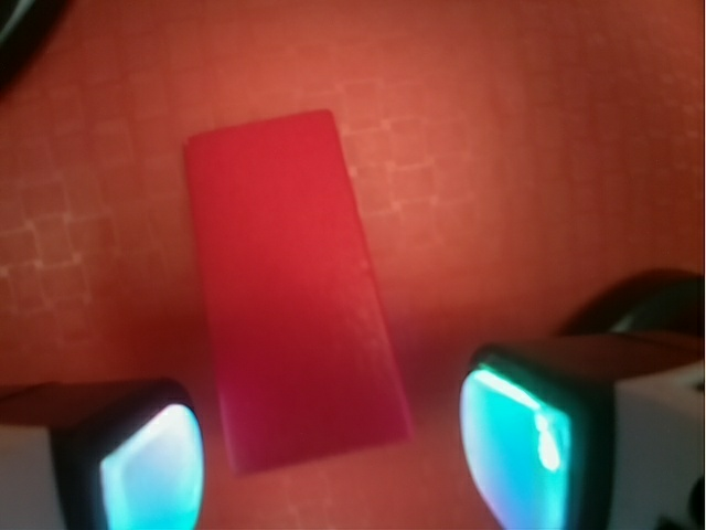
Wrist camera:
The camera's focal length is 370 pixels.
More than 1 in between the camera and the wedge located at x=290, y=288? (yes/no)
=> yes
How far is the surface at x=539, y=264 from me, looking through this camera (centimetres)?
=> 8.0 cm
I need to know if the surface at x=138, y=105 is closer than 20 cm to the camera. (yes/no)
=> yes
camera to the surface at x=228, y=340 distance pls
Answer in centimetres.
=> 5.8 cm
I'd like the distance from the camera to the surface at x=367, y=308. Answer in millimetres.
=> 59 mm
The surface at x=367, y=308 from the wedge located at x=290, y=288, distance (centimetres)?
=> 1.3 cm
